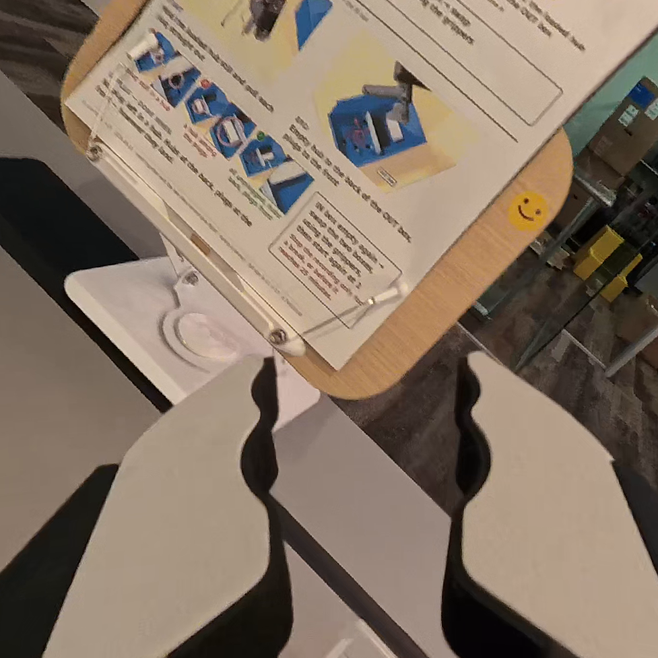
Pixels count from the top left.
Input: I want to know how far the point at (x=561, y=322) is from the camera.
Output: around 266.4 cm
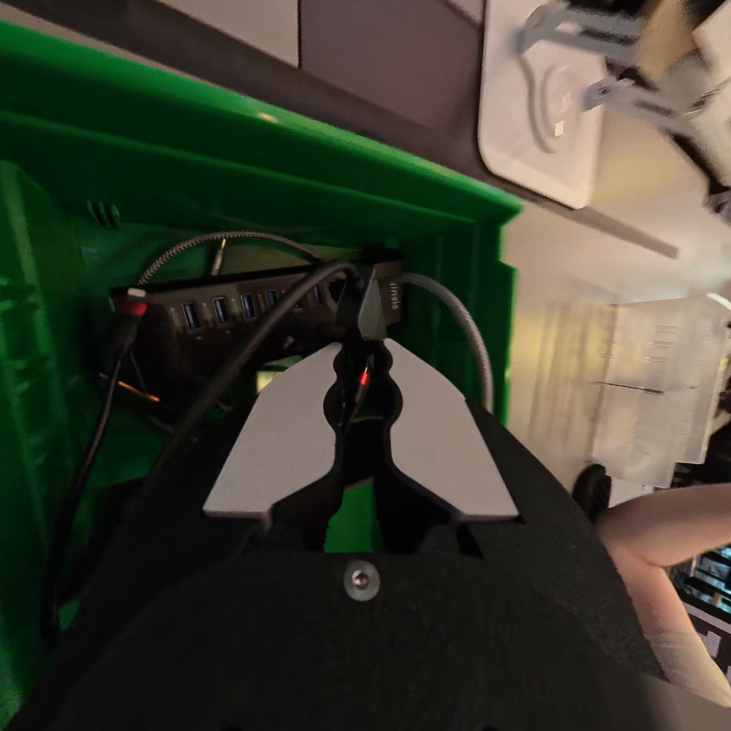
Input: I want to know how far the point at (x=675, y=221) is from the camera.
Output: around 59.8 cm
